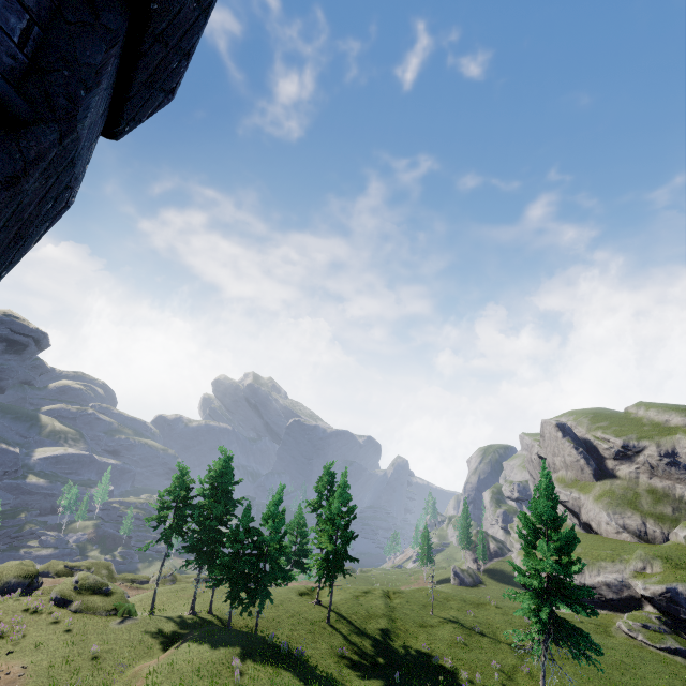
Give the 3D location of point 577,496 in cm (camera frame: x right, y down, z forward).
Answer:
(4334, 2846, 6347)

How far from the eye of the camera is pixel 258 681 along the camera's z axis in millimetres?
19656

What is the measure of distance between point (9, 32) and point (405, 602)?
1906 inches

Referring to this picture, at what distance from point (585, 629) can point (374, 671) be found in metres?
26.3

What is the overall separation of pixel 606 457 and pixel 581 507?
10.7 m

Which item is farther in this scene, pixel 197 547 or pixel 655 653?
pixel 655 653

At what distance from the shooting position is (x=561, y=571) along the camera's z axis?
21.2m

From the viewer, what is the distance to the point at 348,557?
3209 cm

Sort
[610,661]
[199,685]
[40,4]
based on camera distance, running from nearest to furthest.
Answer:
[40,4], [199,685], [610,661]

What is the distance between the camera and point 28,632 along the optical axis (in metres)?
24.6

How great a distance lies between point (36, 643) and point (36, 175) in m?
36.5

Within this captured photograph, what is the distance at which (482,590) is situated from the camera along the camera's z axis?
65438 millimetres

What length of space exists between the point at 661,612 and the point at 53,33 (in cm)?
5947

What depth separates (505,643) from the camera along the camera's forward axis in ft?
105

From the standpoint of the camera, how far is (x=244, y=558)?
26.8 meters

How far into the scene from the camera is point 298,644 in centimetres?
2789

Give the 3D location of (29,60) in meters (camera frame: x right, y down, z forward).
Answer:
(-1.26, -1.13, 1.37)

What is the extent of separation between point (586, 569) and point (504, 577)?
107ft

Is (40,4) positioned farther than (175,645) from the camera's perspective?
No

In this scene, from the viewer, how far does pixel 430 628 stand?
1313 inches

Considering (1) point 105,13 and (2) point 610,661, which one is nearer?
(1) point 105,13

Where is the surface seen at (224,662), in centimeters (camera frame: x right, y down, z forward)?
(-721, 1947, 2088)

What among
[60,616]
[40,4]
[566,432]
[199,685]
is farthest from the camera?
[566,432]
